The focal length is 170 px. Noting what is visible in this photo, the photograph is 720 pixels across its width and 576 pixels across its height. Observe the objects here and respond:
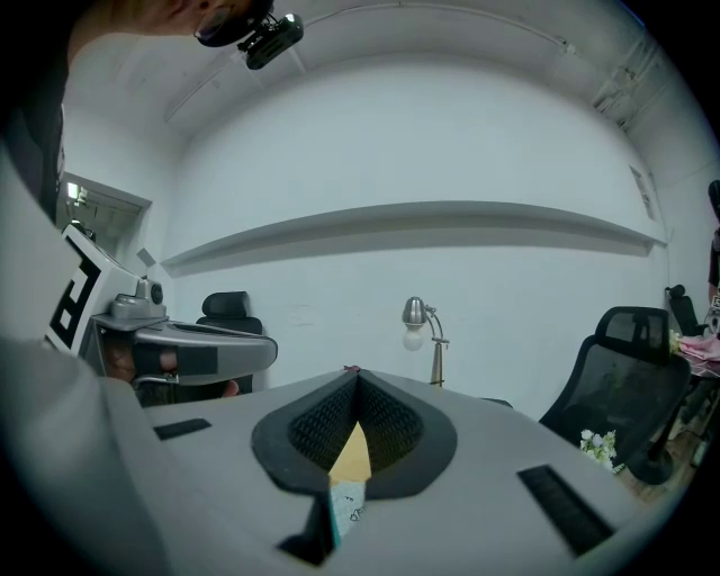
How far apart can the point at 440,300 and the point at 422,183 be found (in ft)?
1.757

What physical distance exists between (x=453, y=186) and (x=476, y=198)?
11.1cm

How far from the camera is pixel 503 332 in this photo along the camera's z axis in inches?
26.83

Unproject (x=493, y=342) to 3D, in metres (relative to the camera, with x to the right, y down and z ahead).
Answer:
(0.660, 0.273, 0.690)

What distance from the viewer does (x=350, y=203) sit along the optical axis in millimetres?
697

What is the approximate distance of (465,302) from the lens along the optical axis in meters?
0.732

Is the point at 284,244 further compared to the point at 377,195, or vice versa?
the point at 284,244

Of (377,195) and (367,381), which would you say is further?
(377,195)

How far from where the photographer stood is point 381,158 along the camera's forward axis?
682 millimetres

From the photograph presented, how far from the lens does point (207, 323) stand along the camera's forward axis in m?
0.873

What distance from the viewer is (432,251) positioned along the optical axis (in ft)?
2.538

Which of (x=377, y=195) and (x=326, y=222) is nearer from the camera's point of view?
(x=377, y=195)

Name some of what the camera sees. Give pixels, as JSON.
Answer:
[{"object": "pouch", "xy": [347, 501]}]

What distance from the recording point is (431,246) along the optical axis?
30.52 inches

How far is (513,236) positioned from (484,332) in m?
0.523

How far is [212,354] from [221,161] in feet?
5.402

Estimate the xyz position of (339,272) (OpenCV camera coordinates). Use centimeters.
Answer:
(-10.4, -7.4, 85.7)

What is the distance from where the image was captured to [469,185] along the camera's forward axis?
1.980 ft
